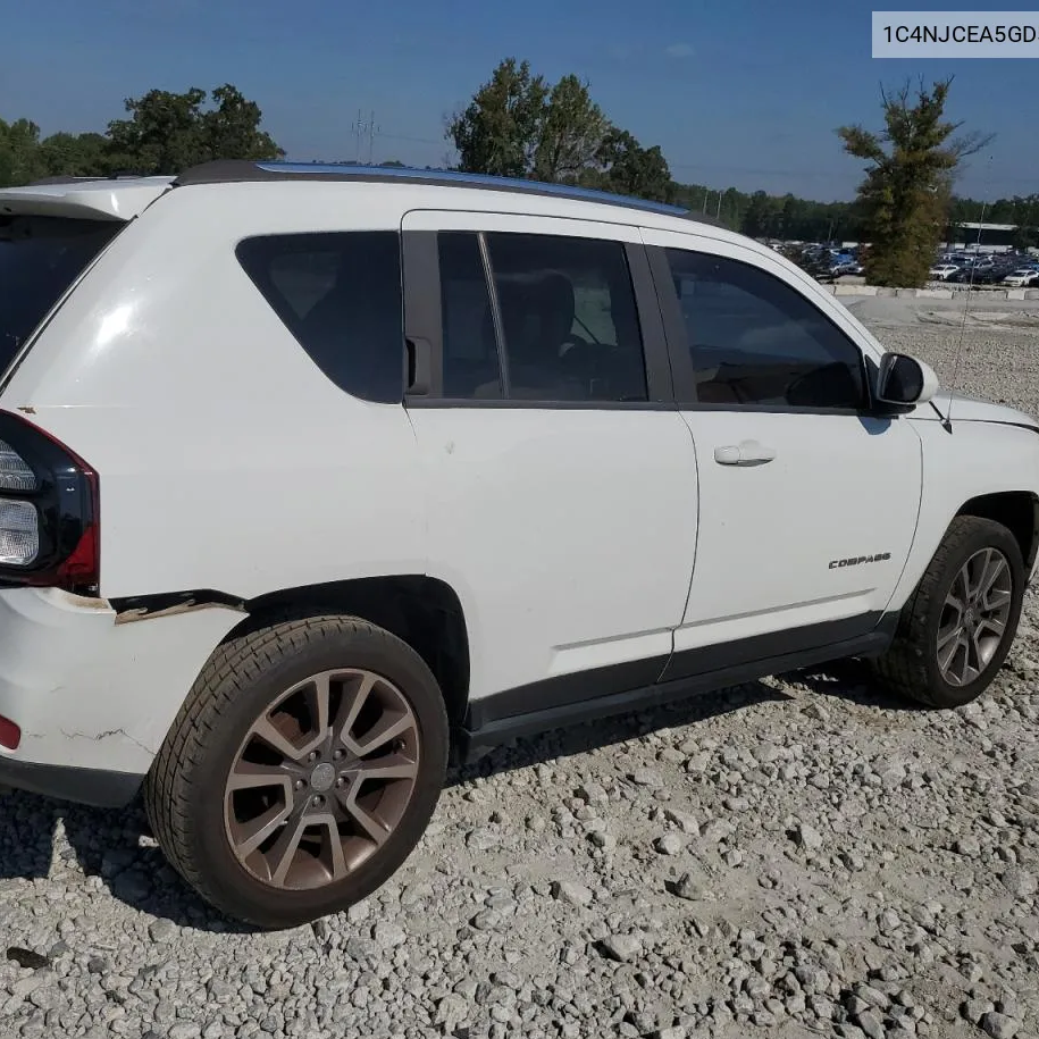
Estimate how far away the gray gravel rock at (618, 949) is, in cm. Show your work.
Opposite edges: (598, 947), (643, 947)
Actual size ≈ 12.2 cm
Size in the image = 643 - 598 = 45 px
Focal length ≈ 1210 px
Distance from the camera = focal length * actual size / size in the image = 1210 * 12.2 / 45 = 328.0 cm
